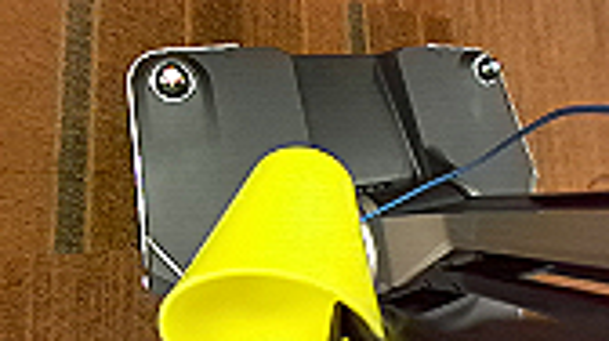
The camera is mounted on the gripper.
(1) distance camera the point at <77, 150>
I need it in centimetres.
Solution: 64.2 cm.
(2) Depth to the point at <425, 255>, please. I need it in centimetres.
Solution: 29.5 cm.
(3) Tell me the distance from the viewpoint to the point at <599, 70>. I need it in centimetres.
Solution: 123.3 cm.
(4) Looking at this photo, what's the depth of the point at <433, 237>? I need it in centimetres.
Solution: 29.5 cm.
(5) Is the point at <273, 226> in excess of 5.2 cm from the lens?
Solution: Yes.
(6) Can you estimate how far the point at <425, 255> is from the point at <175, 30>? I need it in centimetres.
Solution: 70.2 cm.
